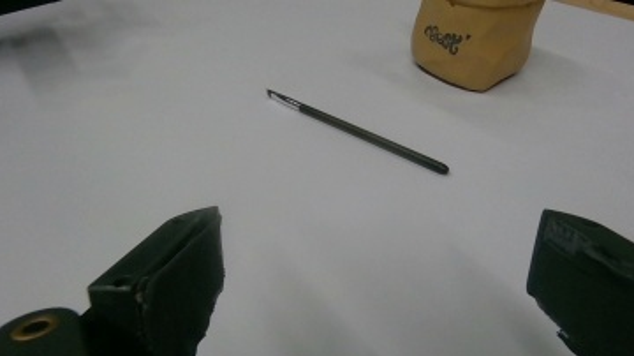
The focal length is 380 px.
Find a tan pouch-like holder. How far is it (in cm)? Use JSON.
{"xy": [471, 39], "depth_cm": 25.0}
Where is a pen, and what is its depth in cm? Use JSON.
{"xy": [372, 138], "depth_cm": 24.1}
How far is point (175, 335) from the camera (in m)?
0.070
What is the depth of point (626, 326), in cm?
6.7
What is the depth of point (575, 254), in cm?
7.8
